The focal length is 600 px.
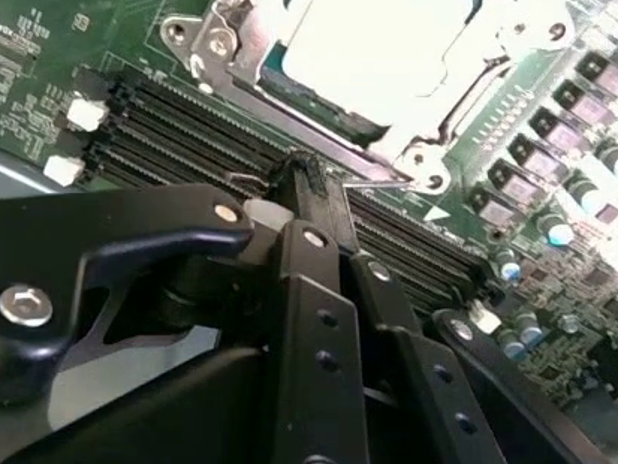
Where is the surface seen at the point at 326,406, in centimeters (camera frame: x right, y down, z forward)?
(0.2, 2.2, 7.7)

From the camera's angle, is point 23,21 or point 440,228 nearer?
point 23,21

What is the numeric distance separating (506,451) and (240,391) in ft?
0.171

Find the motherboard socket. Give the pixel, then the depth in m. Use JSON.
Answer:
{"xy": [222, 23], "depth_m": 0.166}

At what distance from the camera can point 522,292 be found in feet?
0.745

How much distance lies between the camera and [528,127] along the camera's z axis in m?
0.192

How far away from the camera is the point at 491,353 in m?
0.121

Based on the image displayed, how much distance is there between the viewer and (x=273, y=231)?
0.127 metres

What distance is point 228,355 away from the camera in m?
0.088

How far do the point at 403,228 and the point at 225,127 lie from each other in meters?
0.070

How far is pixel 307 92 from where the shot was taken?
0.179m

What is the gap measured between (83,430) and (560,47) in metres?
0.167

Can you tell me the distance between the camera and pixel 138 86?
174 mm

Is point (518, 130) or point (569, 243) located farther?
point (569, 243)

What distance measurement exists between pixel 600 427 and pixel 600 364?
0.026 meters

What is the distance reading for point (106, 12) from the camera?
0.168 meters

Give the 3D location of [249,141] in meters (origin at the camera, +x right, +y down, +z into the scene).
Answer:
(-0.019, -0.029, 0.189)

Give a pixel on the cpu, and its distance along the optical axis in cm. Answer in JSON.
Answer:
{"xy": [388, 8], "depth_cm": 16.3}

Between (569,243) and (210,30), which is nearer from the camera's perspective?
(210,30)
